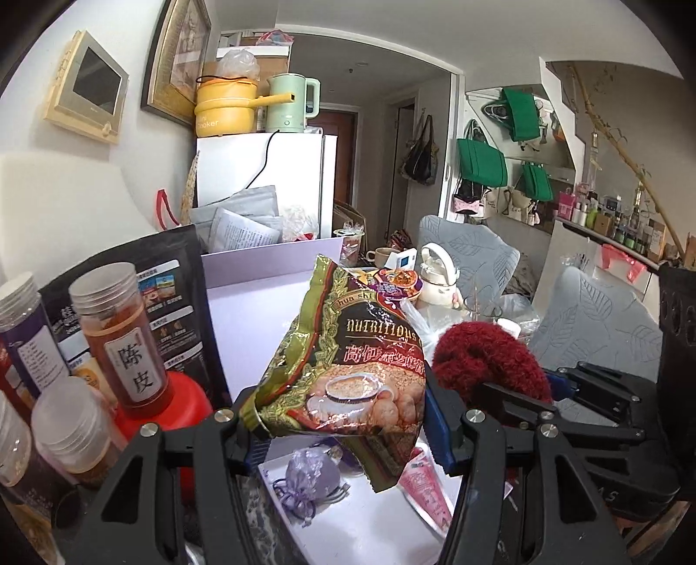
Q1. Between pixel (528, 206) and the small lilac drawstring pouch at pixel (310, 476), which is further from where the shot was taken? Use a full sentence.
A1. From the camera's viewpoint, the farther of the small lilac drawstring pouch at pixel (310, 476) and pixel (528, 206) is pixel (528, 206).

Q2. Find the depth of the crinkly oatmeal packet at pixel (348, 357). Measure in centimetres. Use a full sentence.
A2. The z-distance from the camera to the crinkly oatmeal packet at pixel (348, 357) is 9.8 cm.

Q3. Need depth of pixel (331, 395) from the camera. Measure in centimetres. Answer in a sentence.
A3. The distance between the camera and pixel (331, 395) comes out to 8.3 cm.

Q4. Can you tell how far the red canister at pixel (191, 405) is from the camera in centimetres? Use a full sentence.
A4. The red canister at pixel (191, 405) is at a depth of 19.1 cm.

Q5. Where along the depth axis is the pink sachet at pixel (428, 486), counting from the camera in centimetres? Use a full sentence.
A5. The pink sachet at pixel (428, 486) lies at roughly 25.2 cm from the camera.

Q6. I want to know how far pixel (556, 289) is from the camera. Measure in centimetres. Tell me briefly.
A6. Pixel (556, 289) lies at roughly 56.7 cm from the camera.

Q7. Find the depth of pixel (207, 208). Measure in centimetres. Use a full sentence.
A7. The estimated depth of pixel (207, 208) from the camera is 47.1 cm.

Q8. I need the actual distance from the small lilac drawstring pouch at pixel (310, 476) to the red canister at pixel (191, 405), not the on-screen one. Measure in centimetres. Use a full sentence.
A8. The distance separating the small lilac drawstring pouch at pixel (310, 476) and the red canister at pixel (191, 405) is roughly 14.0 cm.

